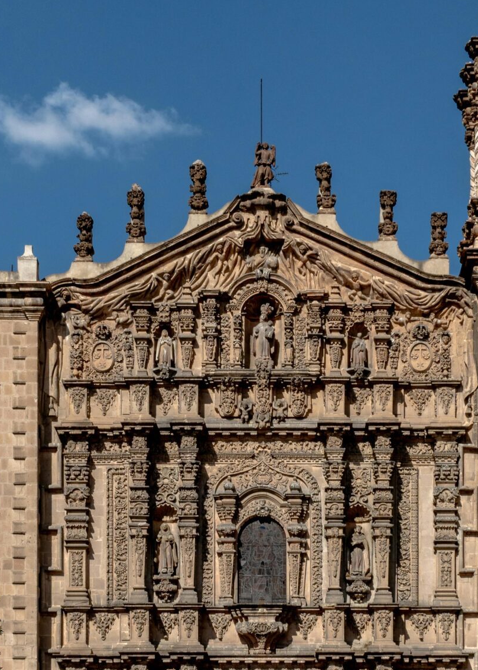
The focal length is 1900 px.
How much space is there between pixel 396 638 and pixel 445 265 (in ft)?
29.7

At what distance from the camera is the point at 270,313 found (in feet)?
153

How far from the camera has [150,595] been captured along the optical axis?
45535 millimetres

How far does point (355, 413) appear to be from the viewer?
46228 millimetres

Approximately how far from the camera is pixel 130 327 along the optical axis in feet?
153

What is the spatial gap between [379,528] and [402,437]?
2.31 m

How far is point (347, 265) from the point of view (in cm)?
4670

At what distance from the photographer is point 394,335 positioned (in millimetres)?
46526

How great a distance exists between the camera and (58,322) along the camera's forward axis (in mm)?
46817

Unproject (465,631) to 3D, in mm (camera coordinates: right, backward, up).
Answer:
(5352, -45247, -6982)

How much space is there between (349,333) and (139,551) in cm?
732

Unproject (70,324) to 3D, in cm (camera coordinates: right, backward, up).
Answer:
(-413, -4660, 26)

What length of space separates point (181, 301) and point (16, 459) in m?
5.49

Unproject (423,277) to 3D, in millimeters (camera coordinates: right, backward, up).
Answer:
(4495, -46351, 1396)

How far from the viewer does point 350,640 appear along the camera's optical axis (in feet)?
149

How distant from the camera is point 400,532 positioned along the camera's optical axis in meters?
45.8

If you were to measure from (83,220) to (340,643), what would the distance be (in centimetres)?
1207

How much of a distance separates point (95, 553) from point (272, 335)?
22.2 ft
